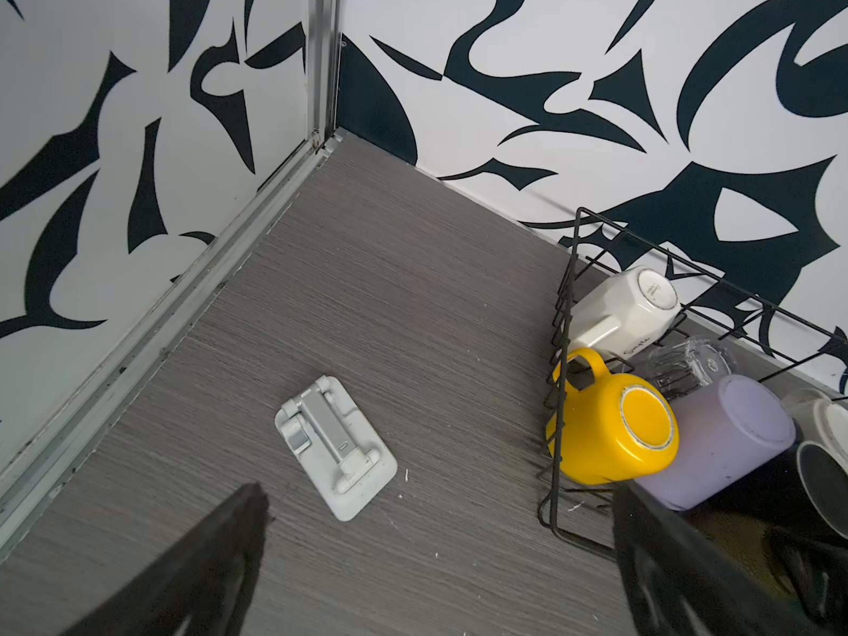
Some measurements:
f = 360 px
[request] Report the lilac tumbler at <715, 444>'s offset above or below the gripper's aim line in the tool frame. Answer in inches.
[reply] Down 6.0 in.
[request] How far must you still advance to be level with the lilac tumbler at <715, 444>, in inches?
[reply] 6.2 in.
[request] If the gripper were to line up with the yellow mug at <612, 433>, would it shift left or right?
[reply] Right.
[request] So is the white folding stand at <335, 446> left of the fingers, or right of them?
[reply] Left.
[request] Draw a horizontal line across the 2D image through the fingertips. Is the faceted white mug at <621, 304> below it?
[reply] No.
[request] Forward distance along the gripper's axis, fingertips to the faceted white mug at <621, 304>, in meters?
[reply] 0.262 m.
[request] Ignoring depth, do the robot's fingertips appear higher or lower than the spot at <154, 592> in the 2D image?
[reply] Higher.
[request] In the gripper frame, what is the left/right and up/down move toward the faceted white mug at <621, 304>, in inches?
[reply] Right 7.6 in and down 3.2 in.
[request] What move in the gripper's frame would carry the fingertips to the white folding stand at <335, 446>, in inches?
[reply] Left 3.4 in, down 6.3 in and forward 6.6 in.
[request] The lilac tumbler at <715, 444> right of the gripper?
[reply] Yes.
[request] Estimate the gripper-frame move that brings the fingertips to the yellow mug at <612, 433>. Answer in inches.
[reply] Right 5.9 in, down 5.5 in and forward 6.2 in.
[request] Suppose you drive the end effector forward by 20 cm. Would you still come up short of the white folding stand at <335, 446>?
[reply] No.
